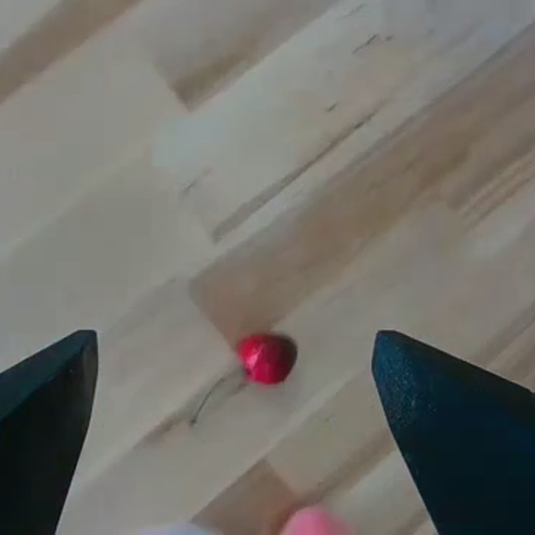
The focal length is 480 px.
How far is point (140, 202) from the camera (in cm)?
18.9
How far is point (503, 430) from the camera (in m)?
0.07
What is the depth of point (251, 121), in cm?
19.4
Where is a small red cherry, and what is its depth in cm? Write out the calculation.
Position in the image: (266, 349)
Opposite edges: (267, 333), (267, 384)
Apparent size = 384 - 333 = 51 px
Actual size ≈ 2.2 cm
Distance from the camera = focal length · actual size / apparent size = 480 · 2.2 / 51 = 20.7 cm
